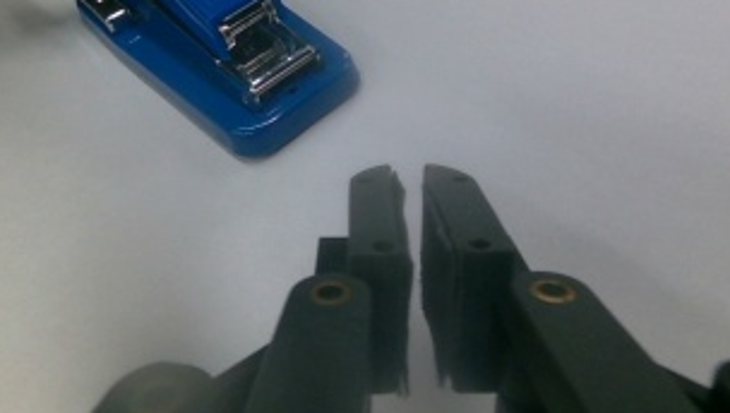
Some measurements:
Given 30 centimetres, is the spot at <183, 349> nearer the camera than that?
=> Yes.
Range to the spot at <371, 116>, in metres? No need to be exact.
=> About 0.16 metres from the camera.
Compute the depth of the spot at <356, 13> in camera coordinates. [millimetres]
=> Roughly 193 millimetres from the viewpoint.
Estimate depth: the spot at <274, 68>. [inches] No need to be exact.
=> Its depth is about 6 inches.
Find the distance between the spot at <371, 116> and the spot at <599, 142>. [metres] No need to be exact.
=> Close to 0.07 metres.
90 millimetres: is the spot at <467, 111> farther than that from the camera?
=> Yes.
